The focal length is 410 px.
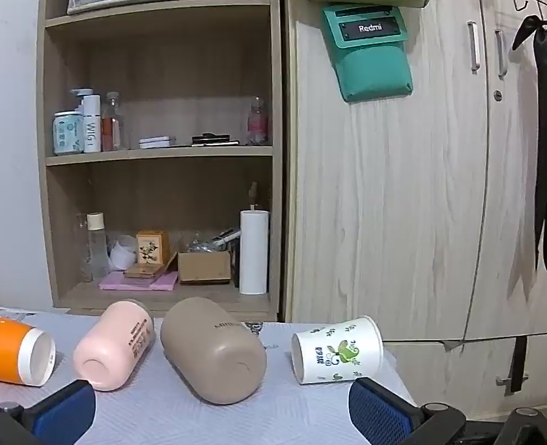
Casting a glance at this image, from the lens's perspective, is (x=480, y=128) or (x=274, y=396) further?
(x=480, y=128)

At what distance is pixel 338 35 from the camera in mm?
650

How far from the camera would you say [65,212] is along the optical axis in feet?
2.814

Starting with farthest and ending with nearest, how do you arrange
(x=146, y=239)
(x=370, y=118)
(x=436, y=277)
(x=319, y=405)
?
(x=146, y=239) > (x=436, y=277) > (x=370, y=118) > (x=319, y=405)

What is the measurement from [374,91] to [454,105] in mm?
169

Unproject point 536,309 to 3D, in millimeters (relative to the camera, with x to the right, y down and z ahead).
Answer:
(620, 172, 811)

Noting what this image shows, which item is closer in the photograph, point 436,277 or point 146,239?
point 436,277

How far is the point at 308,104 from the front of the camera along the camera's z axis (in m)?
0.710

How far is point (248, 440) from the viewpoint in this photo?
30.8cm

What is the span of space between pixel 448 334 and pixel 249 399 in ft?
1.940

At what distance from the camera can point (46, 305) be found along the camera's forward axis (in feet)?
3.814

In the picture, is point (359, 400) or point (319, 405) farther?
point (319, 405)

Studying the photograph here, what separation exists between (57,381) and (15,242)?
37.88 inches

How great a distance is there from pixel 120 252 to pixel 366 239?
0.602 meters

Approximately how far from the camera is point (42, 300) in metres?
1.160

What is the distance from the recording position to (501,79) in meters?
0.710

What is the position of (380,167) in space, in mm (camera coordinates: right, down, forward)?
(195, -104, 733)

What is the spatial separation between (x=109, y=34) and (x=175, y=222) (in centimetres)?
51.6

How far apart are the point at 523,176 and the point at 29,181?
129.8 cm

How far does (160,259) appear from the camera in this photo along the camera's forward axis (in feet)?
3.243

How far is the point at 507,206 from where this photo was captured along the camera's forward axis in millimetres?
757

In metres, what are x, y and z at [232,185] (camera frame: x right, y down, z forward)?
(-0.105, -0.095, 1.063)

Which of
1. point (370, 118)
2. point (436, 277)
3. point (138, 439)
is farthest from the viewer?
point (436, 277)
